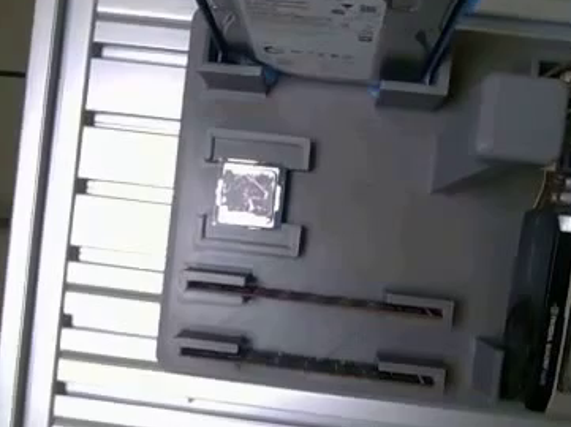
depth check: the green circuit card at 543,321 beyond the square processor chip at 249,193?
No
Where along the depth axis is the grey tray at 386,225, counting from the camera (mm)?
347 mm
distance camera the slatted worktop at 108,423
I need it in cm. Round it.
36 cm
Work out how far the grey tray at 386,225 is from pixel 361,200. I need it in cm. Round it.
2 cm
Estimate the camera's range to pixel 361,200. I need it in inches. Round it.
14 in
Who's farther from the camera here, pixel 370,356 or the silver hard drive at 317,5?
Pixel 370,356
